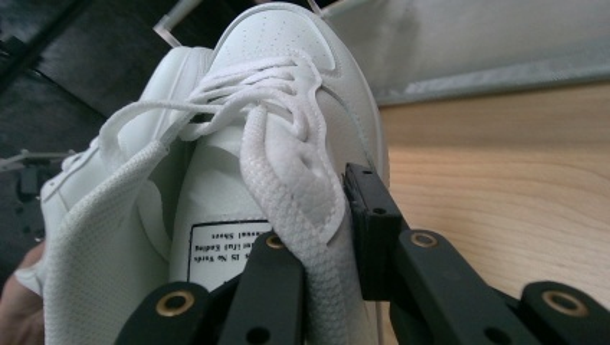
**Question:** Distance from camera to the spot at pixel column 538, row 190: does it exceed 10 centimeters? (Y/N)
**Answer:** Y

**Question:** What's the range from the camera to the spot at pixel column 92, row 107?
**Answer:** Close to 117.8 centimeters.

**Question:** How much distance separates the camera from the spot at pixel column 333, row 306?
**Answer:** Estimated at 6.9 centimeters.

